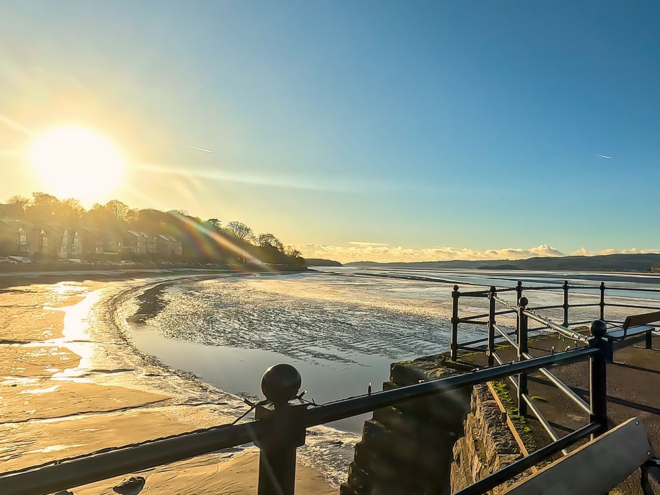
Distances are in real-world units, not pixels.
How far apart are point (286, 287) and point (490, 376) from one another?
3369 centimetres

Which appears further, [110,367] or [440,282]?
[440,282]

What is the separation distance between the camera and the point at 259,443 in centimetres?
99

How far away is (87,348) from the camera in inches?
437

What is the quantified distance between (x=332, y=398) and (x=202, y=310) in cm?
1289

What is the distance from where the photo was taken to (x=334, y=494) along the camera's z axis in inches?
190

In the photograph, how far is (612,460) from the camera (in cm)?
201

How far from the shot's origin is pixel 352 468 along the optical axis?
4738 mm

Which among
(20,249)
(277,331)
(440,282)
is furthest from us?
(20,249)

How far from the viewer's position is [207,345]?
11.9 m

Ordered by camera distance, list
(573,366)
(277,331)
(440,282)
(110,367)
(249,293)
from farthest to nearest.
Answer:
(440,282)
(249,293)
(277,331)
(110,367)
(573,366)

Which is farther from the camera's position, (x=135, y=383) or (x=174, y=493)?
(x=135, y=383)

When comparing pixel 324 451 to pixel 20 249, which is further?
pixel 20 249

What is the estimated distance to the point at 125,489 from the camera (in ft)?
13.9

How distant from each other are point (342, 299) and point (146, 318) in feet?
38.9

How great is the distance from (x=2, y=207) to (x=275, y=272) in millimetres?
52315

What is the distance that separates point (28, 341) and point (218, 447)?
13640mm

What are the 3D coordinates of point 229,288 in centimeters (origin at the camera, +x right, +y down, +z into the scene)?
(-801, 328, 3158)

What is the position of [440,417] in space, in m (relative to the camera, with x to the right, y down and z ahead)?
(1.28, 1.97, 4.59)

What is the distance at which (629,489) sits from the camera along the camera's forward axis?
2.53m

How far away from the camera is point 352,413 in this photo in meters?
1.15

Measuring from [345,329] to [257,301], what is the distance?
9652 millimetres

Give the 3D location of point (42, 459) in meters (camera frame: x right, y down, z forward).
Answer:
(-3.69, 2.72, 5.10)
